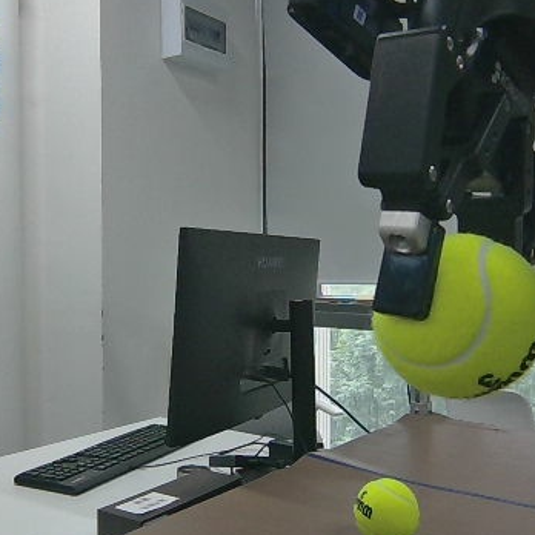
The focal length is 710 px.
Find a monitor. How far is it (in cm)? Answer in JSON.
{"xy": [246, 285], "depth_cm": 116.8}
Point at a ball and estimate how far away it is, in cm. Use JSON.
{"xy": [483, 332], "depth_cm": 26.8}
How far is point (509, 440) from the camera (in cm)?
118.5
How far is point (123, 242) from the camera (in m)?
2.48
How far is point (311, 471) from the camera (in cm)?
100.9
